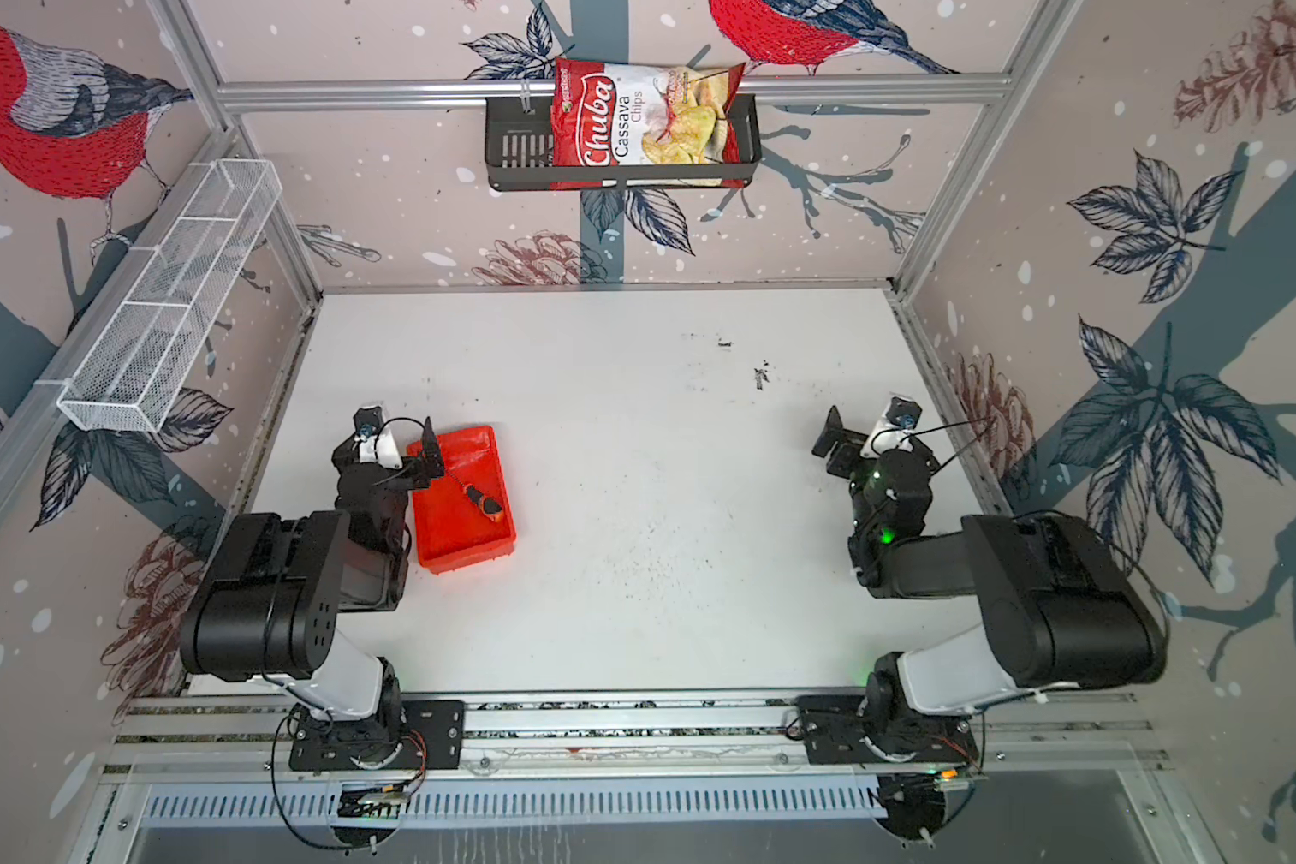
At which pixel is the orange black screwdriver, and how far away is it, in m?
(490, 508), 0.905 m
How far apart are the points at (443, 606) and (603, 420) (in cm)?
37.2
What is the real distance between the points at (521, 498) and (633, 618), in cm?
23.7
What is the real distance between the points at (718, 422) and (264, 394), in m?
0.81
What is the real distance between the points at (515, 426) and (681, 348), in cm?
33.8
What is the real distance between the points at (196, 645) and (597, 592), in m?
0.53
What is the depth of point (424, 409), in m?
1.07
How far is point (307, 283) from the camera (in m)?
1.23
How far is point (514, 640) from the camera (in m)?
0.85
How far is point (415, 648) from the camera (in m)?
0.83
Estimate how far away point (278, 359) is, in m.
1.18
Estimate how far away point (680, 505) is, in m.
0.94
